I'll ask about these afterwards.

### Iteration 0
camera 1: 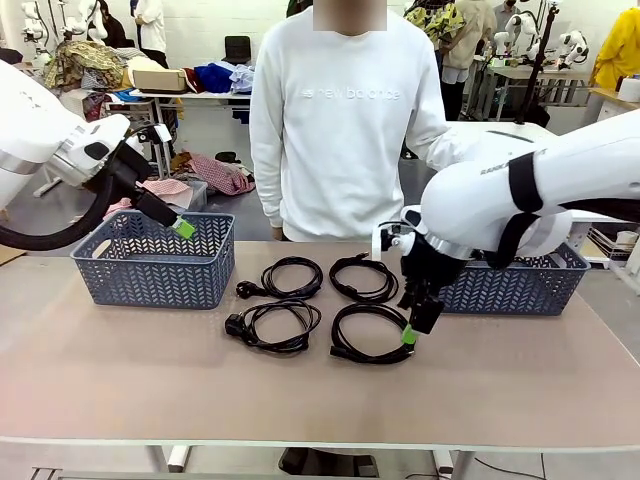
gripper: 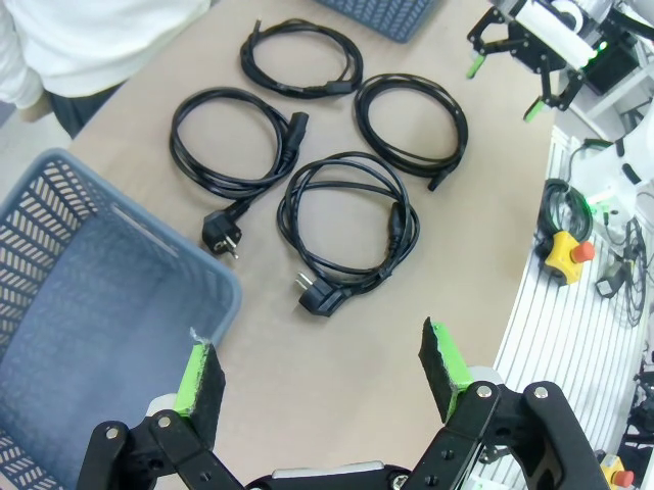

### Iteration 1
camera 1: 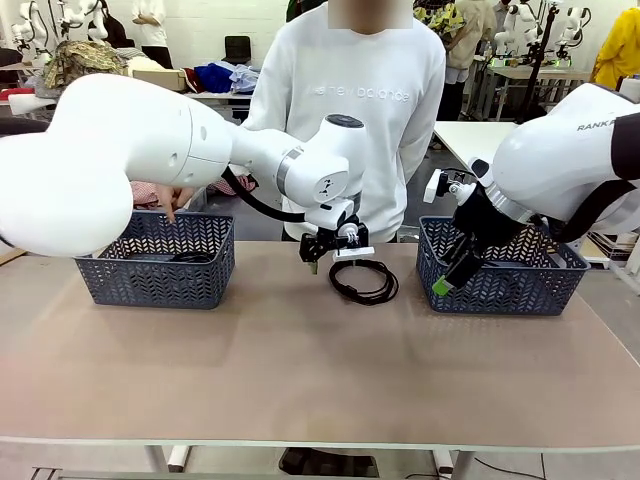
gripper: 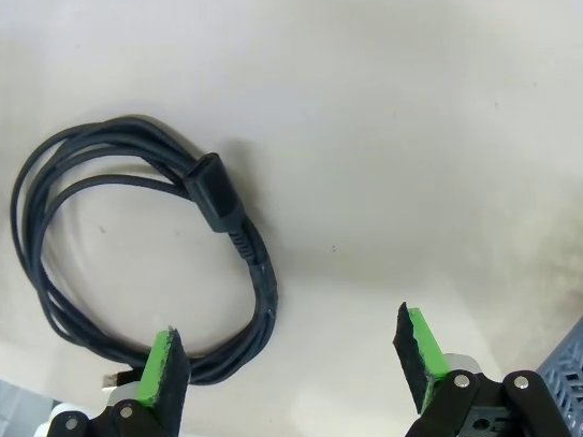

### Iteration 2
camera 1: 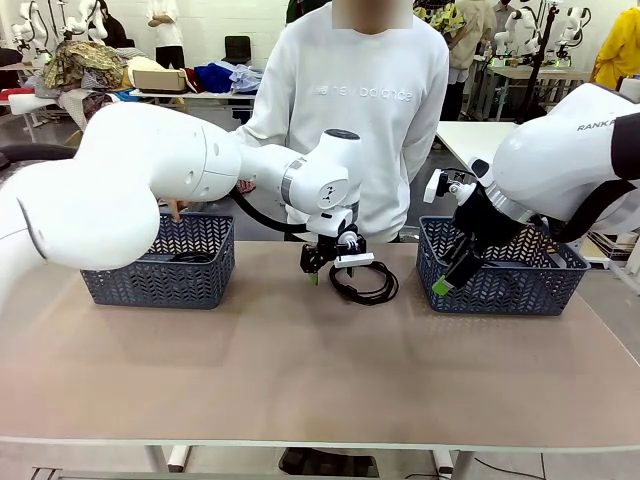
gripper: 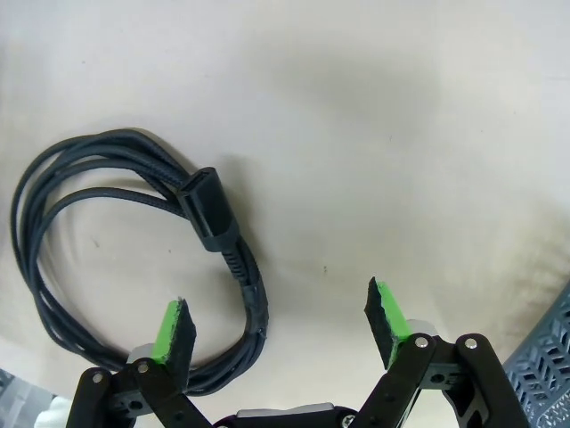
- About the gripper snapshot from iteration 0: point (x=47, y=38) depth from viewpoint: 32.5 cm
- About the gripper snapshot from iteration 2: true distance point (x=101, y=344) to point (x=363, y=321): 18.2 cm
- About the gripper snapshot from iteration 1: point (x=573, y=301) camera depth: 23.8 cm
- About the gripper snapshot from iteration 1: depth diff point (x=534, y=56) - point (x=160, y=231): -4.6 cm
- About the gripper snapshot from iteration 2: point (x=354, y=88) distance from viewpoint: 13.1 cm
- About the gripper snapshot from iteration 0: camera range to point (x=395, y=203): 43.5 cm
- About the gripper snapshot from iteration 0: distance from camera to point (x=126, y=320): 33.9 cm
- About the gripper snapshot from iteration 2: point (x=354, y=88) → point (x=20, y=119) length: 16.9 cm
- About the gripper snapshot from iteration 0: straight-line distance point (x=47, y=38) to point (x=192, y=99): 24.0 cm
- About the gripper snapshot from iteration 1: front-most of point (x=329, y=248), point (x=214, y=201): point (x=214, y=201)
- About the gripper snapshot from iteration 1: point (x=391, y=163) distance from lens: 18.2 cm
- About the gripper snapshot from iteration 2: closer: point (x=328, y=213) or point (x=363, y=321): point (x=328, y=213)
